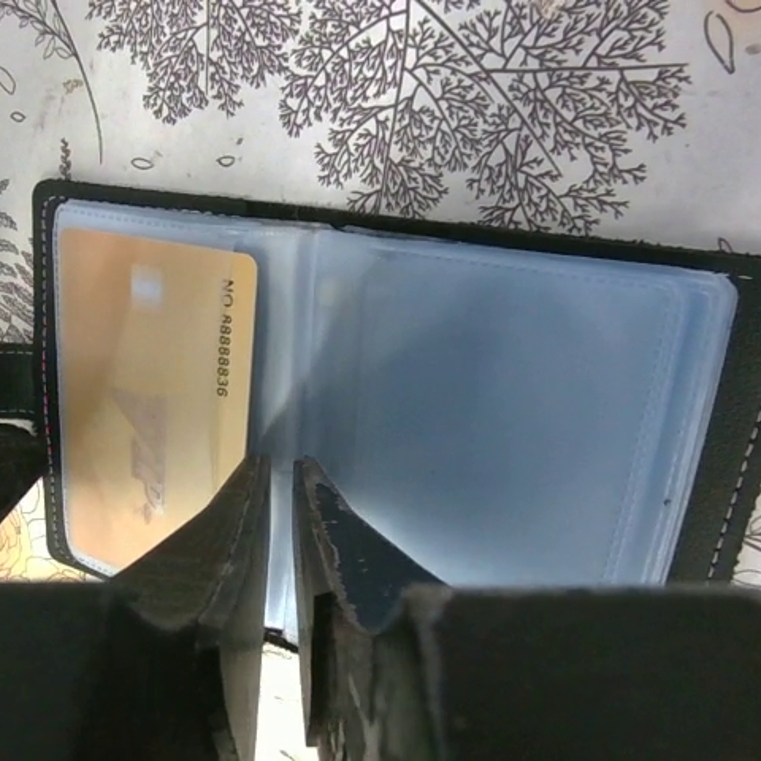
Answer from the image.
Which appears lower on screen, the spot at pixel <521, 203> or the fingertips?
In the photo, the fingertips appear lower than the spot at pixel <521, 203>.
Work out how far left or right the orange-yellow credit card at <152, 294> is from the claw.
Around 2.8 centimeters to the left.
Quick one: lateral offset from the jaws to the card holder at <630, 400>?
Looks like 6.0 centimeters to the right.
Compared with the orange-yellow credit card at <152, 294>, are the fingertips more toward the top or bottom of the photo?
The fingertips are closer to the bottom edge than the orange-yellow credit card at <152, 294>.
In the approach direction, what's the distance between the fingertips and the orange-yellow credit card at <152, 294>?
Approximately 3.0 centimeters.
